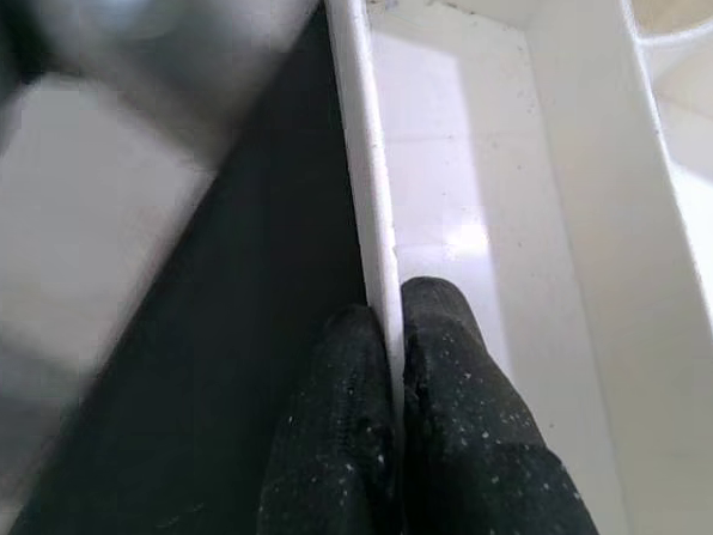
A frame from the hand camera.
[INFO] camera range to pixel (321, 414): 6.2 cm
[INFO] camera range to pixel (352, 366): 6.7 cm
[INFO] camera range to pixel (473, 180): 16.0 cm
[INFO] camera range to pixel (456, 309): 7.9 cm
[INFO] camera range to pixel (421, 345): 6.9 cm
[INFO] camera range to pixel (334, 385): 6.5 cm
